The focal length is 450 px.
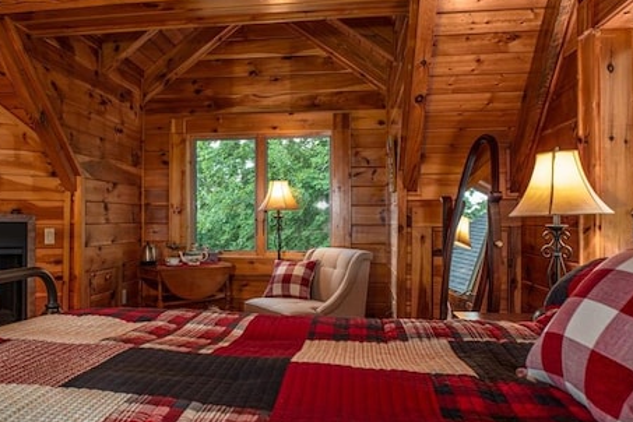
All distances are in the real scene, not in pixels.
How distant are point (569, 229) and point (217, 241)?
2961mm

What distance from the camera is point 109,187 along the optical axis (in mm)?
3736

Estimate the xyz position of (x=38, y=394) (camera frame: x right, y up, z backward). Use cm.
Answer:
(-54, -36, -82)

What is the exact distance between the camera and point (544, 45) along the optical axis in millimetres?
2831

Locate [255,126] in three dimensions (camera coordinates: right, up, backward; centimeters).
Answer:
(-60, 82, -434)

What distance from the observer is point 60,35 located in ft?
9.49

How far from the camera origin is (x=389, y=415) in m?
0.84

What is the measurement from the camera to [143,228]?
438 cm

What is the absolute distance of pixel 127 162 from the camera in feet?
13.4

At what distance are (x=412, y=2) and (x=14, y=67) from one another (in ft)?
8.02

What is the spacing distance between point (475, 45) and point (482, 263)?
57.3 inches

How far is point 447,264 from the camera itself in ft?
9.26

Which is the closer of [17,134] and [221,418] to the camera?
[221,418]

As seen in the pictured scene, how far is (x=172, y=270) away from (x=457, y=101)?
2622mm

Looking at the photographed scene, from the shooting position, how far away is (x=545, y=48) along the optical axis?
9.28 ft

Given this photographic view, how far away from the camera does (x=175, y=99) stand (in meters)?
4.39

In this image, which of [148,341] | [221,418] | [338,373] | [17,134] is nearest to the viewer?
[221,418]

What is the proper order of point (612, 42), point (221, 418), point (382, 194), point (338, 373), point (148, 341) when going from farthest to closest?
point (382, 194)
point (612, 42)
point (148, 341)
point (338, 373)
point (221, 418)

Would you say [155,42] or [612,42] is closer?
[612,42]

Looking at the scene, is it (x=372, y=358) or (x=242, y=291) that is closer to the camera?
(x=372, y=358)

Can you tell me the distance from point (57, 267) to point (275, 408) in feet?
9.81

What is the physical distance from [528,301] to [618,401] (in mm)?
2697

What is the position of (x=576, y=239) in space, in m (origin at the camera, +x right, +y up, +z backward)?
(1.40, -0.16, -2.64)
